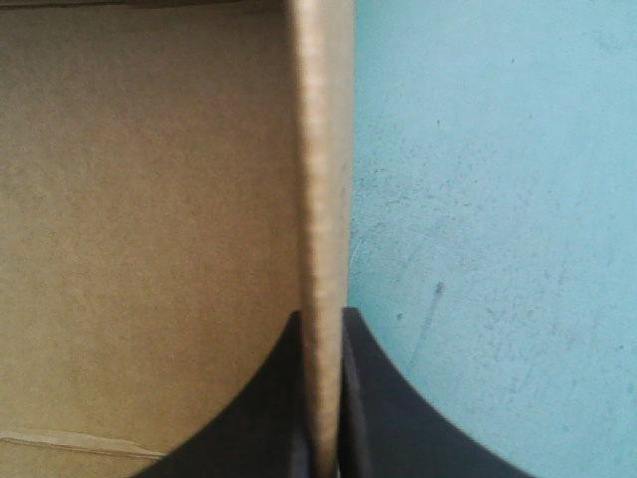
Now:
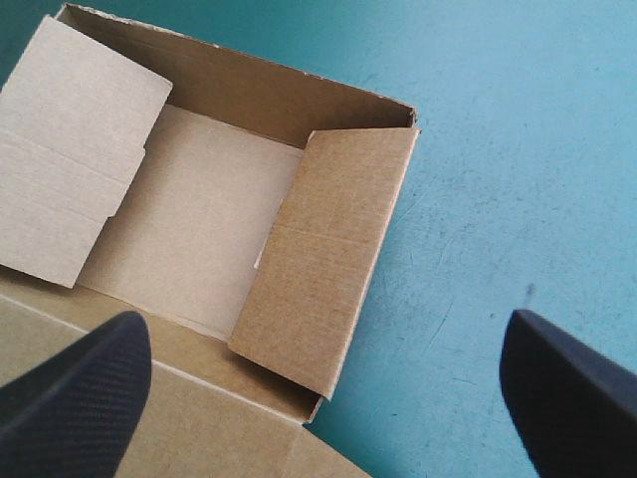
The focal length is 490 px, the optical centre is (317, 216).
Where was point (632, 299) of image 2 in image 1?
[543, 294]
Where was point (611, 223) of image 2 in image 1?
[523, 217]
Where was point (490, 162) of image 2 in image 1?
[401, 161]
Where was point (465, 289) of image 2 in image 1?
[373, 289]
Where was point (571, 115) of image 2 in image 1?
[485, 109]
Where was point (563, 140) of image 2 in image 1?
[476, 135]
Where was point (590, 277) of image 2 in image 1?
[500, 273]
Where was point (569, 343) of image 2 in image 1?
on the gripper
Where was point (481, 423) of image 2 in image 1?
hidden
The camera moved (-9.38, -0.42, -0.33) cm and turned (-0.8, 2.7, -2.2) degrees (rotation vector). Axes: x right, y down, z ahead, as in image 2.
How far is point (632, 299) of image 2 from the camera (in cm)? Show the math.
Same point in image 1: (543, 294)
Lens distortion: small
Corrected for the turn = (543, 294) rotated by (0.8, -2.7, 2.2) degrees = (512, 293)
Parallax in x = 512 − 632 = -120 px
Pixels from centre = 512 − 317 = 195 px
Depth = (focal length × move right − pixels from centre × move ahead) ÷ parallax = (490 × (-9.38) − 195 × (-0.33)) ÷ (-120) = (-4596.2 − (-64.35)) ÷ (-120) = -4531.85 ÷ (-120) = 37.8 cm
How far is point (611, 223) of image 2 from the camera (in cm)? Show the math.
Same point in image 1: (523, 217)
Lens distortion: small
Corrected for the turn = (523, 217) rotated by (0.8, -2.7, 2.2) degrees = (496, 218)
Parallax in x = 496 − 611 = -115 px
Pixels from centre = 496 − 317 = 179 px
Depth = (focal length × move right − pixels from centre × move ahead) ÷ parallax = (490 × (-9.38) − 179 × (-0.33)) ÷ (-115) = (-4596.2 − (-59.07)) ÷ (-115) = -4537.13 ÷ (-115) = 39.5 cm
